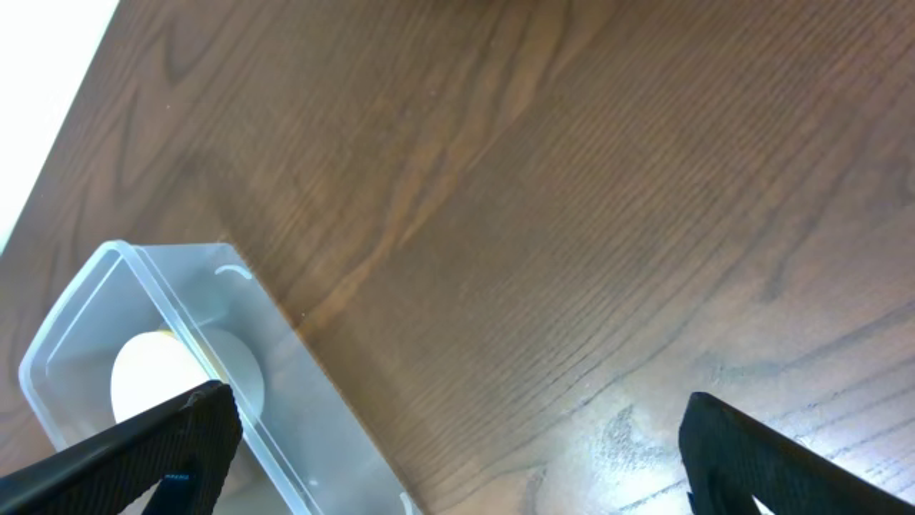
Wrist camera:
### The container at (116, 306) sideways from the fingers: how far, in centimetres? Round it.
27 cm left

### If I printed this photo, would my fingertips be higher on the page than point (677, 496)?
yes

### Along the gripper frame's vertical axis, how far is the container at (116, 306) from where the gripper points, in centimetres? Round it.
12 cm down

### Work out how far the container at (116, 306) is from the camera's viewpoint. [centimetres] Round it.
37 cm

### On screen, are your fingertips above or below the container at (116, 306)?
below

